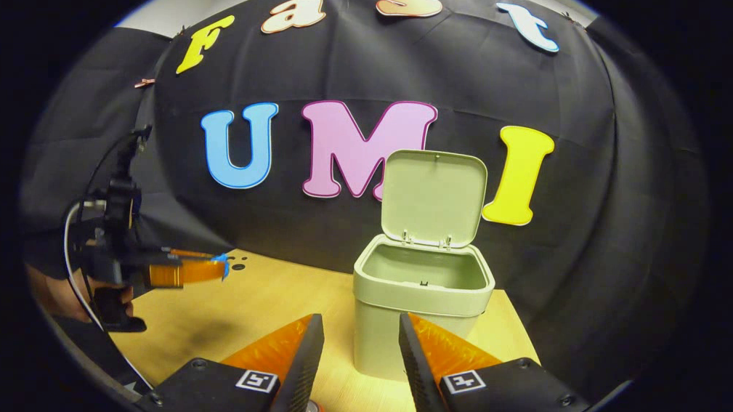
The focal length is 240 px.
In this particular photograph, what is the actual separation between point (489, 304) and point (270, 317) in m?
0.66

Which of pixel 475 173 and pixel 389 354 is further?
pixel 475 173

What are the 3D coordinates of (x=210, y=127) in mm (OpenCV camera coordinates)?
(-522, -311, 610)

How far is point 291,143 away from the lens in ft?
2.04

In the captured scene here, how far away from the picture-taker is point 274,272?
0.79 m

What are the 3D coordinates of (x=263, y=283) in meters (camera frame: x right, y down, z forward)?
(-0.352, 0.297, 0.696)

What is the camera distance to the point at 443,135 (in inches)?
20.75

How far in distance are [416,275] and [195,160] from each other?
87.0 cm

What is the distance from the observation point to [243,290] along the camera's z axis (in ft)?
2.10

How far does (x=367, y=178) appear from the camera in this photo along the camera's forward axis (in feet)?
2.01

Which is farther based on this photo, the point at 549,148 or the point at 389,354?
the point at 549,148

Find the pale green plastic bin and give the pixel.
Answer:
(421, 313)

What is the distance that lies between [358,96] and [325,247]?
542 mm

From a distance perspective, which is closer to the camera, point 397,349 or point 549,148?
point 397,349

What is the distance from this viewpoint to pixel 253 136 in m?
0.62

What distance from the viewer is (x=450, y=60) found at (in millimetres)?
444

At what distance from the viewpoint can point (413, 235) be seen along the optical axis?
18.22 inches

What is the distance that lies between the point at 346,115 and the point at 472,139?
32.3 cm
